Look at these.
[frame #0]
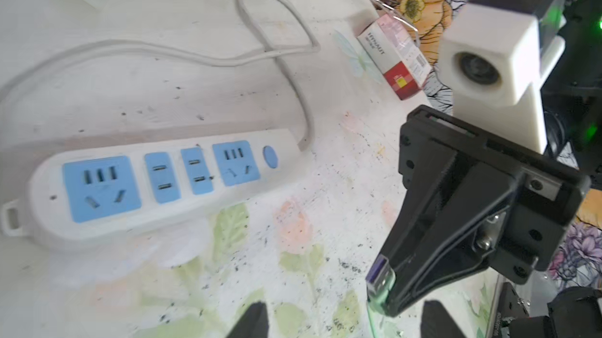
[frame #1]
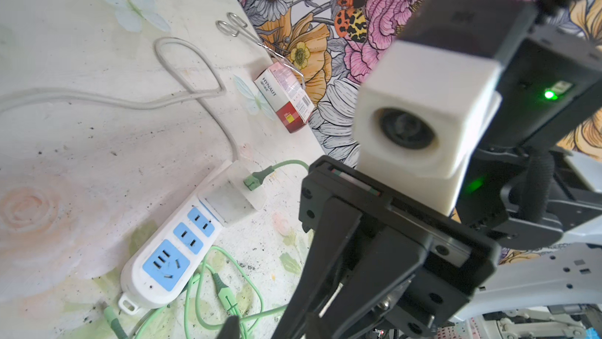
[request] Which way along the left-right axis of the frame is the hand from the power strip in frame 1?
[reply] right
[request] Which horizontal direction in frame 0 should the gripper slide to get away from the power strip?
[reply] right
